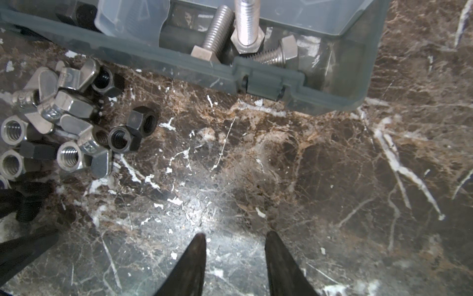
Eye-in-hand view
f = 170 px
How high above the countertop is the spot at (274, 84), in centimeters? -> 4.7cm
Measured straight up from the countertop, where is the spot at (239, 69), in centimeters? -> 4.9cm
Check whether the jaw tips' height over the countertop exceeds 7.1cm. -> no
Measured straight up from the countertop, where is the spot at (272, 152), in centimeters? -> 0.0cm
